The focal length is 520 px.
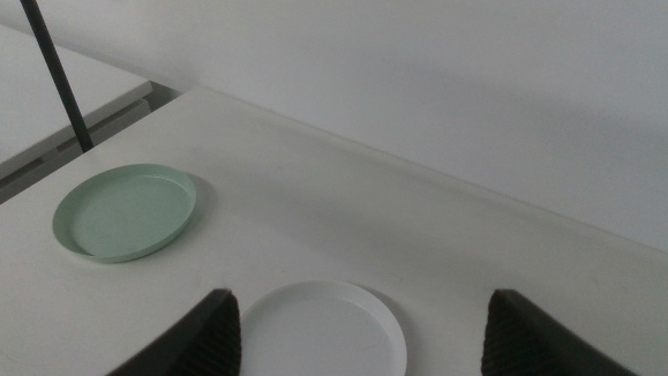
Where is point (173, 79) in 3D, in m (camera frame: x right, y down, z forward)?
(-0.312, -0.212, 1.014)

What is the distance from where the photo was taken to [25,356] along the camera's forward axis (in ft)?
1.81

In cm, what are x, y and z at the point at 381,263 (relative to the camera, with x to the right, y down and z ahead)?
(5.8, 9.2, 63.6)

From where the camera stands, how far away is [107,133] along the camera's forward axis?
0.95 meters

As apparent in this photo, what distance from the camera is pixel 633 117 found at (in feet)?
1.87

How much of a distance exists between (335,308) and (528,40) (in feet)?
1.22

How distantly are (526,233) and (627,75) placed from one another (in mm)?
220

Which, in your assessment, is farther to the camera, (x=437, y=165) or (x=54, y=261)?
(x=437, y=165)

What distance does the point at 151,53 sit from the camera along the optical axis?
3.297 ft

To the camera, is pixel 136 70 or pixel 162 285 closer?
pixel 162 285

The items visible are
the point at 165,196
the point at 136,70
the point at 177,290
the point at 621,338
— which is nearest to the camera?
the point at 621,338

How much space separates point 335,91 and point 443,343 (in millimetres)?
410

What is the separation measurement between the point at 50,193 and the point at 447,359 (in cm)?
59.8

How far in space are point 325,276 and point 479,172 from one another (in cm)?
26.9

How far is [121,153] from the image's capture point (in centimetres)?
82.8

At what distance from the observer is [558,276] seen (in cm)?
61.3

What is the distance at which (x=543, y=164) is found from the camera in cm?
66.5

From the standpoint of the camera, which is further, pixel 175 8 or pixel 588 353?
pixel 175 8

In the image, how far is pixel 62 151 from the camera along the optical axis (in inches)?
34.95

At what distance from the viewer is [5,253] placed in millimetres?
669

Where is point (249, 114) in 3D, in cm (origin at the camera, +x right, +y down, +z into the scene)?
(-14.6, -12.7, 90.3)

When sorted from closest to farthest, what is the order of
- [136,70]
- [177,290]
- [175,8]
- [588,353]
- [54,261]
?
[588,353], [177,290], [54,261], [175,8], [136,70]

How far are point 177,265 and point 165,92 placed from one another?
527 millimetres
